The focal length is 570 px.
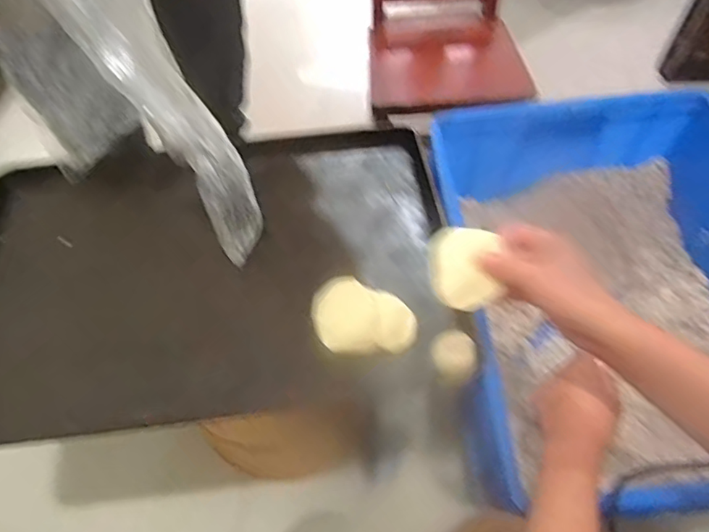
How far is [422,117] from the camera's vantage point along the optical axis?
1.10 metres

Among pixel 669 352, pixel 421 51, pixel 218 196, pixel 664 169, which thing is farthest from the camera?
pixel 421 51

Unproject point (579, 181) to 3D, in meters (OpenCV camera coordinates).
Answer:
(0.348, -0.133, 0.888)

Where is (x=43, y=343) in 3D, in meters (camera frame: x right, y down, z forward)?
(-0.360, 0.087, 0.651)

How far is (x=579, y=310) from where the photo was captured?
1.483ft

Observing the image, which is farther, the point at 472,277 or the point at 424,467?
the point at 424,467

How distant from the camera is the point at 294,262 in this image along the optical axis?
2.518ft

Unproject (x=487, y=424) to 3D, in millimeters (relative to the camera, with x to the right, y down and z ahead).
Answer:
(137, 164, 603)

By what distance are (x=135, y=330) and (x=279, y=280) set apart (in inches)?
7.49

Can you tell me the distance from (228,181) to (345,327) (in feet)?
0.67

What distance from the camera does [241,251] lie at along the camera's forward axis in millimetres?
634

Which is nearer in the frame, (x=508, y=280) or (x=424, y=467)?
(x=508, y=280)

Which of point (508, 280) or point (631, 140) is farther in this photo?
point (631, 140)

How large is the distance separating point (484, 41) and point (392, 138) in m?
0.47

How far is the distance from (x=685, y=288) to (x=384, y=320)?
1.570 ft

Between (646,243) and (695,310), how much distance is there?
4.67 inches

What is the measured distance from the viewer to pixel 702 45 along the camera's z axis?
1380 millimetres

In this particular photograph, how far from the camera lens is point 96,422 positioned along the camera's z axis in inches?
24.32

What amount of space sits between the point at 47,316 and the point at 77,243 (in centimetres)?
10.7

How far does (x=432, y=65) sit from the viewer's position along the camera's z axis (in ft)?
3.84

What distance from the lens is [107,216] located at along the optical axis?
76.6 cm

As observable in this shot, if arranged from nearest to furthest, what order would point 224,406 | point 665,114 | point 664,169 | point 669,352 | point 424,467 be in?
point 669,352 < point 424,467 < point 224,406 < point 665,114 < point 664,169

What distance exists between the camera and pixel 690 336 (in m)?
0.78
